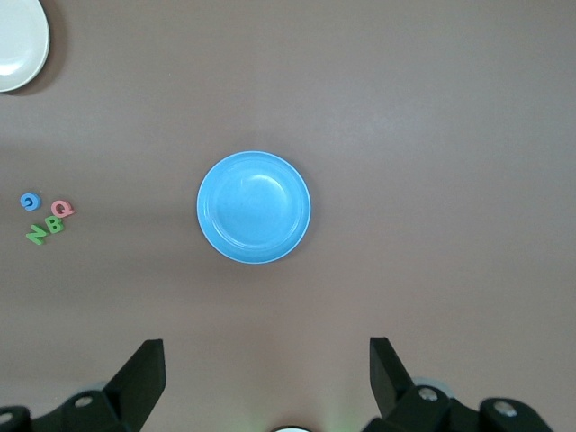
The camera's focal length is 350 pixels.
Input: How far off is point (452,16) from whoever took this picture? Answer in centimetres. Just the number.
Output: 56.6
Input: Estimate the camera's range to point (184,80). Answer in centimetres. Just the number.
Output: 59.6
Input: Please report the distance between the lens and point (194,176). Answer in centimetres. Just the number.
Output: 62.2
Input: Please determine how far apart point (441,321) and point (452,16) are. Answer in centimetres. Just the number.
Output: 53.3
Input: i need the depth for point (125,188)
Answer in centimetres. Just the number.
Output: 63.0
